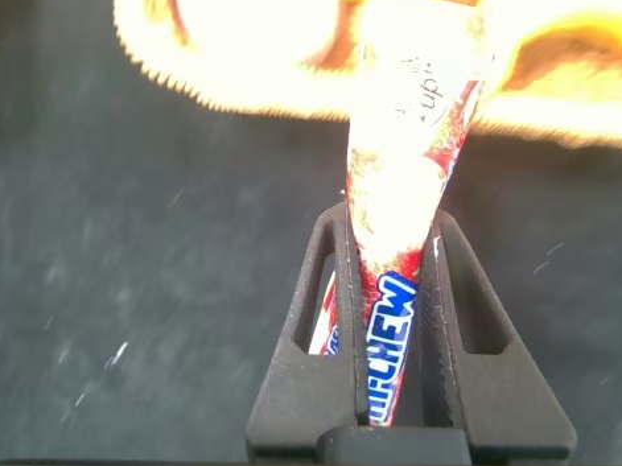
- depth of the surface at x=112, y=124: 23.2 cm.
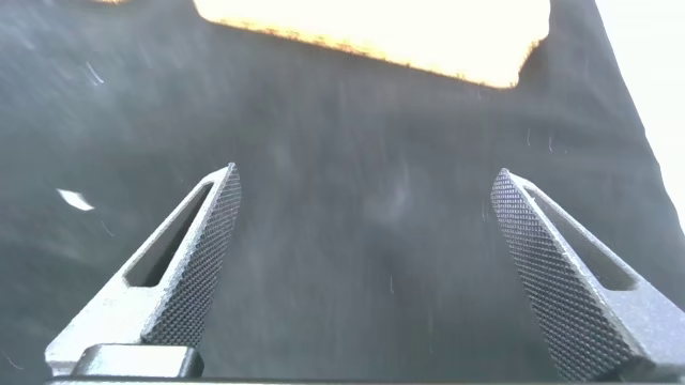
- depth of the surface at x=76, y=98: 32.8 cm.
